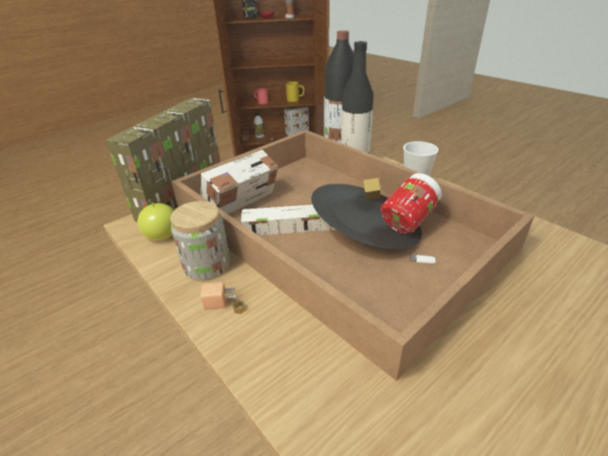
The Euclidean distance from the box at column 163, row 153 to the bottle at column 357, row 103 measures 45.5 centimetres.
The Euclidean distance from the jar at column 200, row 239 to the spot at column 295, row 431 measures 32.3 centimetres.
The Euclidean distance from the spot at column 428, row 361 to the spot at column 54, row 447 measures 138.1 centimetres.
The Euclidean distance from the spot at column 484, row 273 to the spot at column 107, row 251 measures 207.7 centimetres.
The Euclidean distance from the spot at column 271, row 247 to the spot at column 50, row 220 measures 236.1 centimetres.
